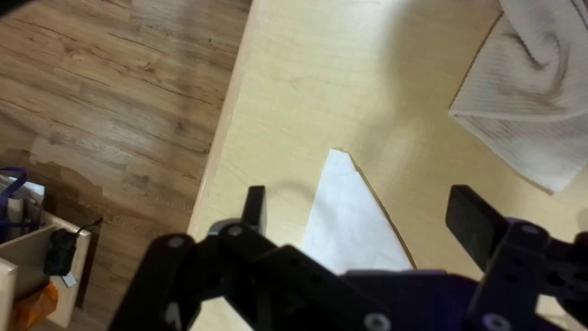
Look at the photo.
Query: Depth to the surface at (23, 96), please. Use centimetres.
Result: around 153.0cm
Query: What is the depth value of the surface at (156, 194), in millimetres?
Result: around 1495mm
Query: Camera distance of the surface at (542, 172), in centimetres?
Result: around 45.2cm
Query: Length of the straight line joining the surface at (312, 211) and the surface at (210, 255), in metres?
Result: around 0.427m
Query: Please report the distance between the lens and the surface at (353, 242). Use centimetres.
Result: around 52.7cm
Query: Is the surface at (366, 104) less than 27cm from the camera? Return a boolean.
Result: false
